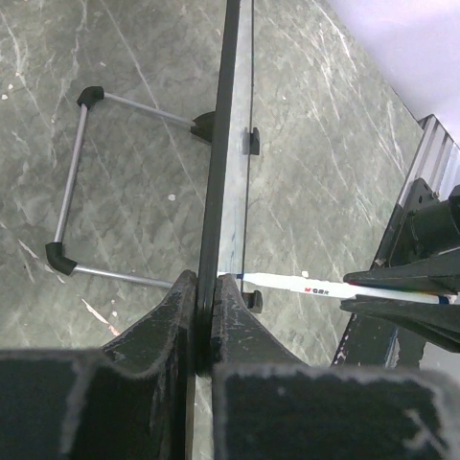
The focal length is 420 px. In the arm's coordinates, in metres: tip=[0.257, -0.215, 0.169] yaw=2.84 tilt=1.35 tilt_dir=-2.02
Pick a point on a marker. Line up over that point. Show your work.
Marker: pixel (302, 285)
Spot straight below the gripper: (79, 339)
Offset right in the picture ≈ 0.098 m
Offset up in the picture ≈ 0.028 m
Picture right, in the arm's axes = (cos(yaw), sin(yaw)) = (cos(2.84), sin(2.84)) = (-0.955, 0.297)
Picture up, in the arm's axes = (-sin(yaw), cos(yaw)) = (-0.297, -0.955)
Move = offset right × picture right + offset up × picture up = 0.098 × (-0.955, 0.297) + 0.028 × (-0.297, -0.955) = (-0.102, 0.002) m
Goal = tip + move = (0.257, -0.215) + (-0.102, 0.002) = (0.155, -0.213) m
Length of the move = √((-0.102)² + 0.002²) = 0.102 m
Already lined up (within 0.02 m)? 0.102 ≥ 0.02, so no
